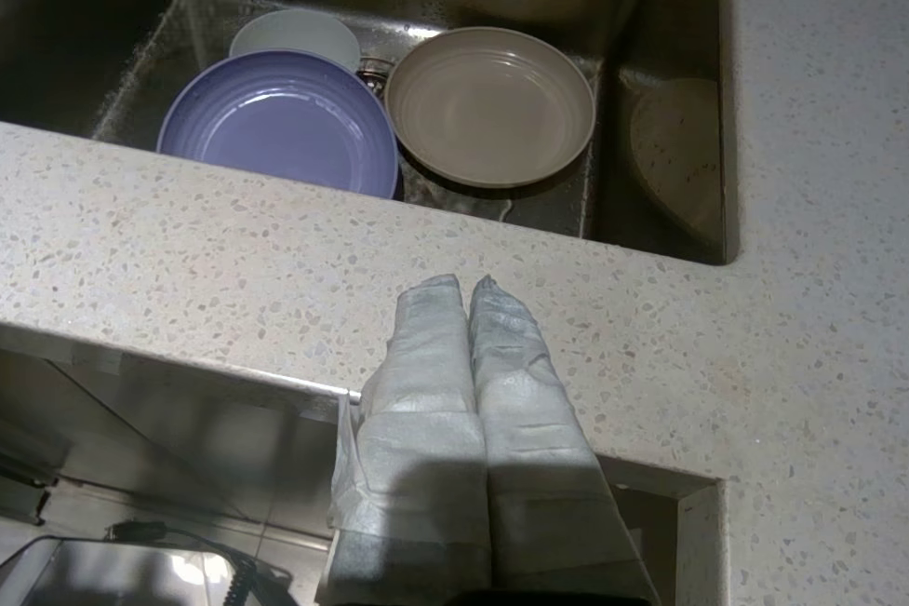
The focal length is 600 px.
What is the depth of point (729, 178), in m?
0.298
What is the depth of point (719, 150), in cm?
31.5
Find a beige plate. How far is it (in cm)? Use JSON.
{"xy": [490, 108], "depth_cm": 58.4}
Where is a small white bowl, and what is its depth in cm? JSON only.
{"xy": [309, 31], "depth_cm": 60.8}
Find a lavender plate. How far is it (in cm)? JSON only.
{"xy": [275, 114], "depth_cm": 51.3}
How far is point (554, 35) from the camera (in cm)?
60.9
